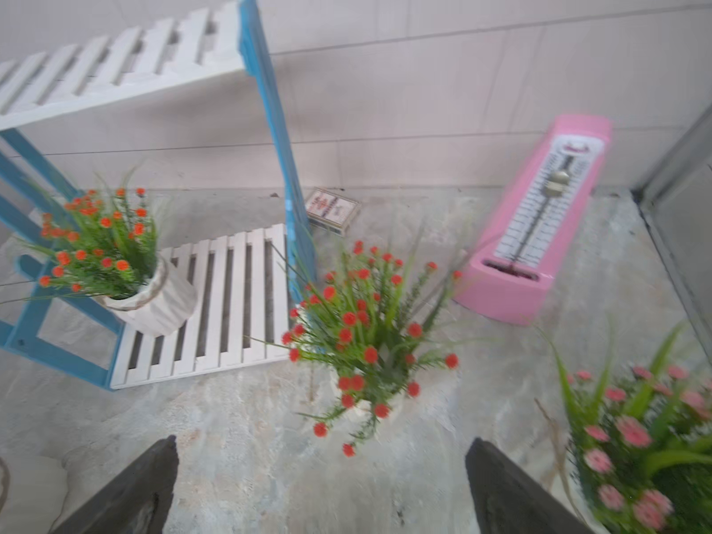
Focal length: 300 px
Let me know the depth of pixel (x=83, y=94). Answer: The depth is 7.8 in.
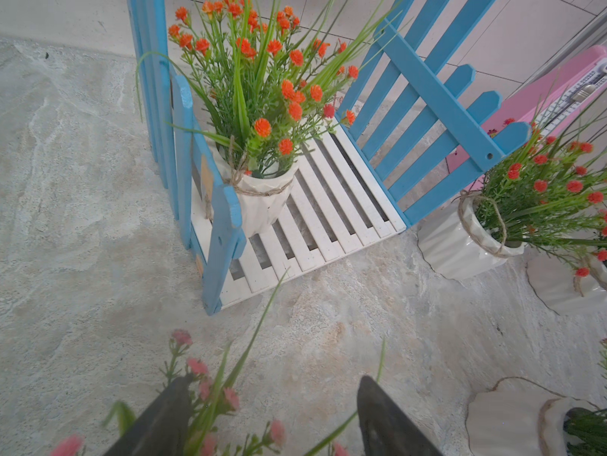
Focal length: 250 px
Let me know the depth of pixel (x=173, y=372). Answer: The depth is 8.0 in.
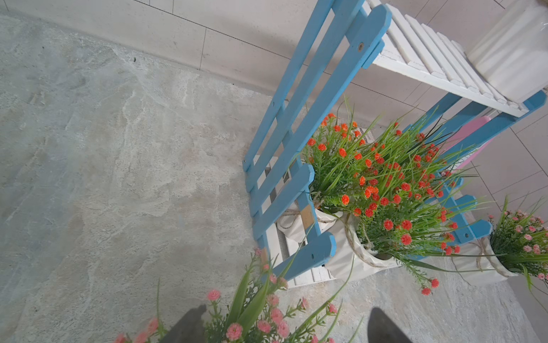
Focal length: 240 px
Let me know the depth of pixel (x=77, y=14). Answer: The depth is 17.1 in.
